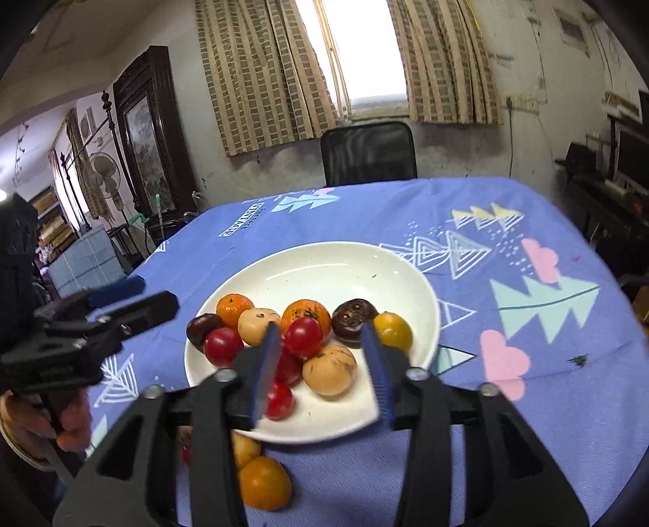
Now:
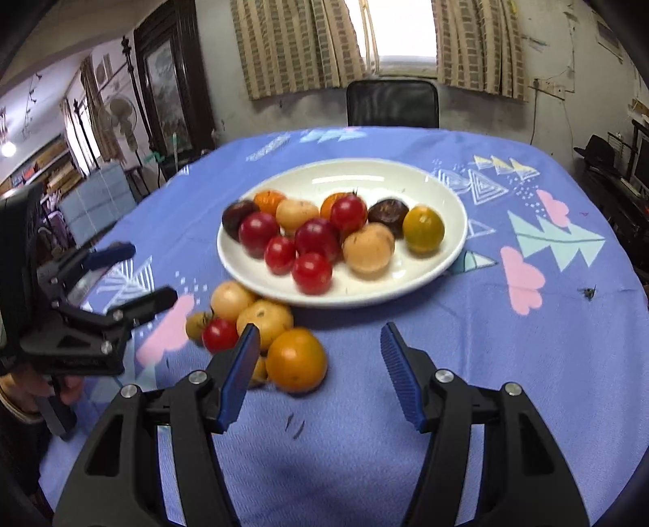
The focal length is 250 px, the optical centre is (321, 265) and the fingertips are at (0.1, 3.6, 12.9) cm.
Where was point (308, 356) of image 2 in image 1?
[273, 485]
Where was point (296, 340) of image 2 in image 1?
[261, 472]
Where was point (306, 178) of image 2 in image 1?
[274, 270]
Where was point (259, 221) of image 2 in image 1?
[221, 339]
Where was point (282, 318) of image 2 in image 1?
[249, 447]
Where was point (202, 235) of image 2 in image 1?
[176, 334]
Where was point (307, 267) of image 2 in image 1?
[268, 396]
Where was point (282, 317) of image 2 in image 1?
[249, 447]
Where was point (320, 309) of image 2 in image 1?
[283, 444]
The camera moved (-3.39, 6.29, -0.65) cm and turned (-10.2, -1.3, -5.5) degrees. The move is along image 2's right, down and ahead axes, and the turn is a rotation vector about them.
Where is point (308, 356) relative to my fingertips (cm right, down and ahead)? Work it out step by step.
Match in image 1: (273, 485)
Lens distortion: too large to triangulate
Estimated depth ≈ 13.8 cm
Right of the camera ≈ -0.8 cm
Down from the camera ≈ 5.3 cm
From the fingertips = (right, down, depth) - fingertips = (-0.8, 5.3, 13.8) - (0.1, 3.6, 12.9) = (-0.9, 1.7, 0.9) cm
Between the fingers? maybe
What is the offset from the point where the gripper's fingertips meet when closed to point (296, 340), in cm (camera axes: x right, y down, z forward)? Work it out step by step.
Match in image 1: (261, 472)
Lens distortion: too large to triangulate
Estimated depth ≈ 14.4 cm
Right of the camera ≈ -1.5 cm
Down from the camera ≈ 4.5 cm
From the fingertips = (right, down, depth) - fingertips = (-1.5, 4.5, 14.4) - (0.1, 3.6, 12.9) = (-1.6, 0.9, 1.5) cm
Between the fingers? maybe
